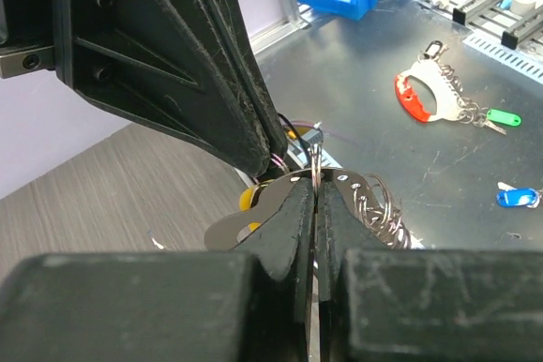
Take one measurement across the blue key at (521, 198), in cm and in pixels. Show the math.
True size ≈ 5.1 cm
Endpoints: (496, 198), (538, 198)
Apparent size = 538 − 496 = 42 px
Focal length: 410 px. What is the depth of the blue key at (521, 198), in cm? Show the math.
Distance from the camera = focal length × true size ÷ apparent size = 410 × 5.1 ÷ 42 = 49.8 cm
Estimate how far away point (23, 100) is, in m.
0.663
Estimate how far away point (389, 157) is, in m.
0.606
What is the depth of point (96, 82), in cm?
15.4
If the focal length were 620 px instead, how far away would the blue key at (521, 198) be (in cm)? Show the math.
Distance from the camera = focal length × true size ÷ apparent size = 620 × 5.1 ÷ 42 = 75.3 cm
